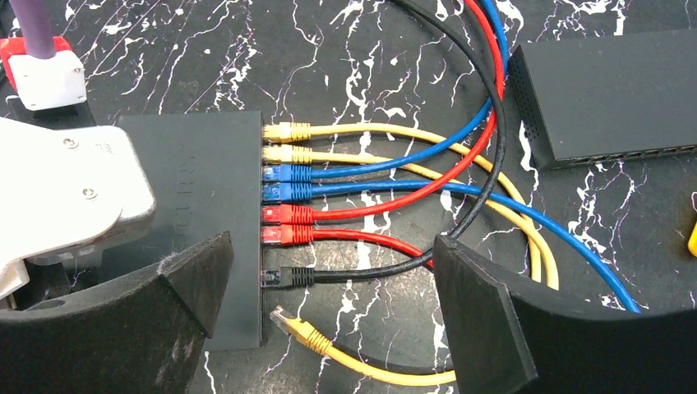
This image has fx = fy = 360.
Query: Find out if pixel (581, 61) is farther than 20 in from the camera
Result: No.
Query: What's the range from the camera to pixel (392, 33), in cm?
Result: 30.6 cm.
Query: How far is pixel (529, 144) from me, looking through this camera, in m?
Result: 0.281 m.
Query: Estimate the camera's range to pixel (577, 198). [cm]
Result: 27.1 cm.
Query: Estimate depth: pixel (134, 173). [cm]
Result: 13.0 cm.
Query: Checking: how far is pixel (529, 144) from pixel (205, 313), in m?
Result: 0.264 m.
